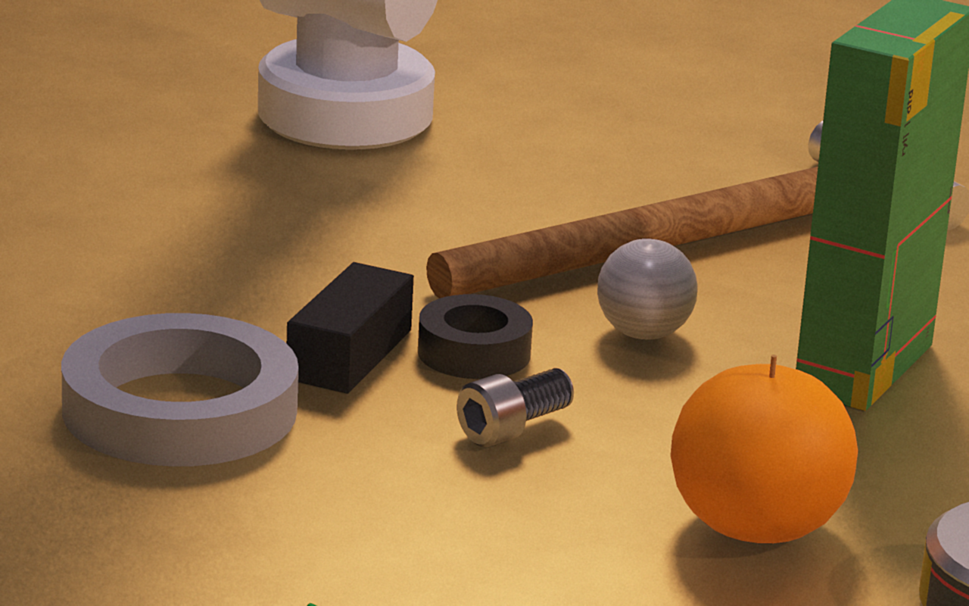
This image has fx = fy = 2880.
Tell me the distance between the spot at (62, 122) and the ball at (647, 288). -> around 1.4 feet
Estimate the distance from the camera to the bolt at (510, 404). -> around 4.4 feet
How much greater is the camera distance to the spot at (62, 122) than to the spot at (908, 241)? -> around 0.9 feet
Hey, which is nearer the camera, the spot at (276, 604) or the spot at (498, 348)? -> the spot at (276, 604)
Find the depth of the ball at (647, 288). -> around 4.7 feet
From this vantage point, how far off is the spot at (464, 468)? -> around 4.3 feet
Let me check the distance from the bolt at (510, 404) to the spot at (100, 419). -> around 0.6 feet
